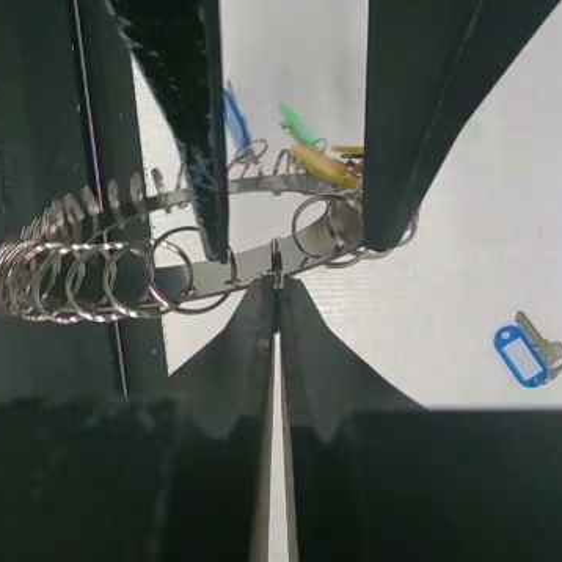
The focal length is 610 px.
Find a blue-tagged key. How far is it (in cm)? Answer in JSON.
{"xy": [534, 358], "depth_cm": 43.0}
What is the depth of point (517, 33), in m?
0.100
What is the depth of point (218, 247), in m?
0.138
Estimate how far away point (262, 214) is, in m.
0.422
